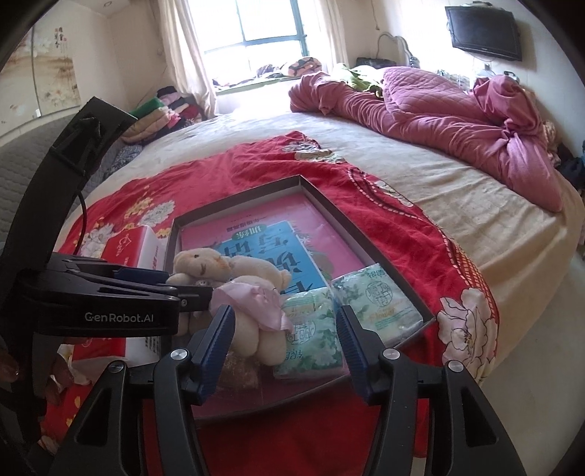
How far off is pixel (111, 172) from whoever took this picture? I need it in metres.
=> 1.068
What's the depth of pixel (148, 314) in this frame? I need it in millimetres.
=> 86
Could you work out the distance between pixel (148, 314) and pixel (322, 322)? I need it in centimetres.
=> 12.4
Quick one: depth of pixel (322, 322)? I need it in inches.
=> 6.5
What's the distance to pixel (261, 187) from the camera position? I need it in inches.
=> 14.4
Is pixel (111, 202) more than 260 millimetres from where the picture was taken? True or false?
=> true
